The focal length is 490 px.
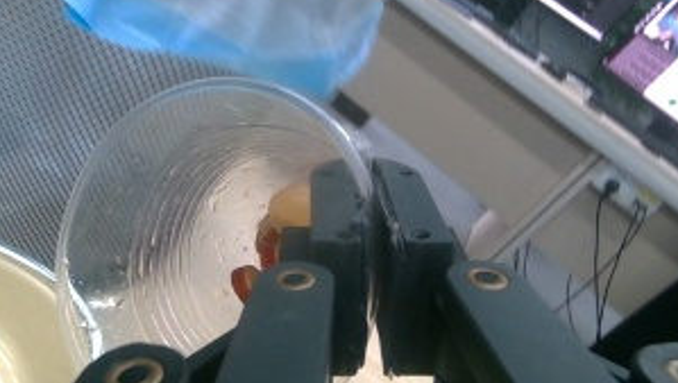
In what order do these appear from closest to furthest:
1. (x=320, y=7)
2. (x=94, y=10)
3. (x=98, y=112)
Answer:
(x=94, y=10) → (x=320, y=7) → (x=98, y=112)

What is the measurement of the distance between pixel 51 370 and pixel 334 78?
0.479 feet

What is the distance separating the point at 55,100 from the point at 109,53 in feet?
0.116

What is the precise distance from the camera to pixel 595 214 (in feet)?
4.673

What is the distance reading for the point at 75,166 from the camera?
22.8 cm

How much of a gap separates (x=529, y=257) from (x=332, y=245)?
2083 mm

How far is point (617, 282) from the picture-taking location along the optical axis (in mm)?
1461

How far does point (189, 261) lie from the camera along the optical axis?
16.3 centimetres

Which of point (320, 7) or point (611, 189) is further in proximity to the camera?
point (611, 189)

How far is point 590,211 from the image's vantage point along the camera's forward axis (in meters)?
1.426

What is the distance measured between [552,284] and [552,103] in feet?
2.988

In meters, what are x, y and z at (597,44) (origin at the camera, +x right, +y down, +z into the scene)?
(0.839, -0.481, 1.616)

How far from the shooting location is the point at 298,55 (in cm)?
19.2

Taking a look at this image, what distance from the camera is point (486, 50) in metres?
1.379

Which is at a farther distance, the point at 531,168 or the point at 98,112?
the point at 531,168

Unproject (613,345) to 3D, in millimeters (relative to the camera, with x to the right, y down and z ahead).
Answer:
(706, 397, 1326)

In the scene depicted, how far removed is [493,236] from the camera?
167.2 centimetres

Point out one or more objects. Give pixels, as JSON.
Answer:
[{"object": "clear plastic cup", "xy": [175, 223]}]
